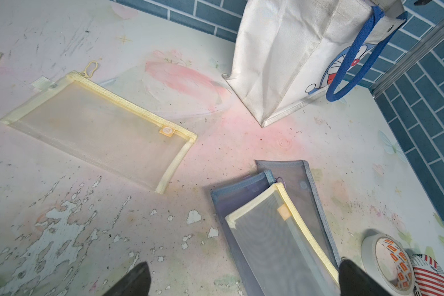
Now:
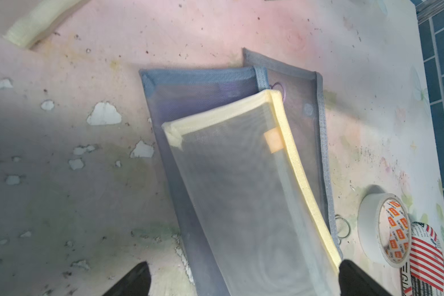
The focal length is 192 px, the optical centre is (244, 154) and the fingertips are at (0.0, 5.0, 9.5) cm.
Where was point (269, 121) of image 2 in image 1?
[279, 200]
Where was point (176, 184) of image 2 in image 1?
[235, 249]
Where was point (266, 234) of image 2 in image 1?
[291, 273]
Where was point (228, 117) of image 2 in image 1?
[256, 205]
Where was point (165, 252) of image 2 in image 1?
[233, 293]
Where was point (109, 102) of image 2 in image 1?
[194, 210]
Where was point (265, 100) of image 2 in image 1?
[274, 190]
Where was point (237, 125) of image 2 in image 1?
[261, 207]
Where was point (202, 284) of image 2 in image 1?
out of view
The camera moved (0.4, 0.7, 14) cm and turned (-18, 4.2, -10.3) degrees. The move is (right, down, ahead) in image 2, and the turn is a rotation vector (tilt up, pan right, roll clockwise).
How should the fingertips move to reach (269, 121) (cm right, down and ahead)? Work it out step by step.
In image 1: (279, 200)
Lens distortion: small, but non-square pixels can throw off triangulation
Estimated depth ~ 20.8 cm
Right of the camera ~ 2.6 cm
Down from the camera ~ -3.3 cm
Offset = (right, down, depth) - fingertips = (2.6, -3.3, 20.8) - (0.0, 5.0, 9.5) = (2.6, -8.3, 11.3) cm
Is that point where the fingertips would close? no
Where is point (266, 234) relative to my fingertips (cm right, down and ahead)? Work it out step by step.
In image 1: (291, 273)
Lens distortion: small, but non-square pixels can throw off triangulation
Estimated depth ~ 19.0 cm
Right of the camera ~ 2.1 cm
Down from the camera ~ 7.4 cm
Offset = (right, down, depth) - fingertips = (2.1, 7.4, 19.0) - (0.0, 5.0, 9.5) = (2.1, 2.4, 9.5) cm
Is that point where the fingertips would close? no
